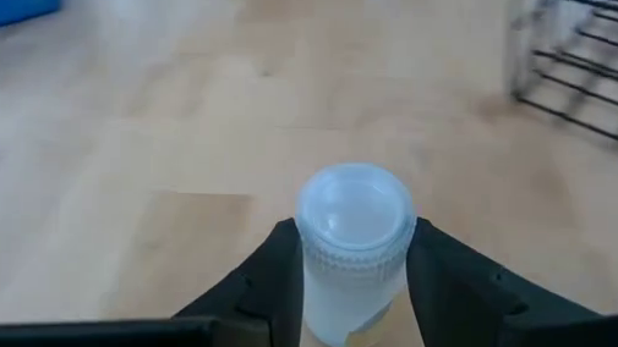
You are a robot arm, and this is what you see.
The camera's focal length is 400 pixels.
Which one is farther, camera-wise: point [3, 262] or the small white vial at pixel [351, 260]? Point [3, 262].
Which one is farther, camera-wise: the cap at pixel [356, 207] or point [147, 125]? Point [147, 125].
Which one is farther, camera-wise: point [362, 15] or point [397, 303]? Point [362, 15].
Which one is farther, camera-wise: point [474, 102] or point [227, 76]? Point [227, 76].
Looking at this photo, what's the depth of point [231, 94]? ~23.7 cm.
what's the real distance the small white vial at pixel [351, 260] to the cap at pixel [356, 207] ~1.4 cm.
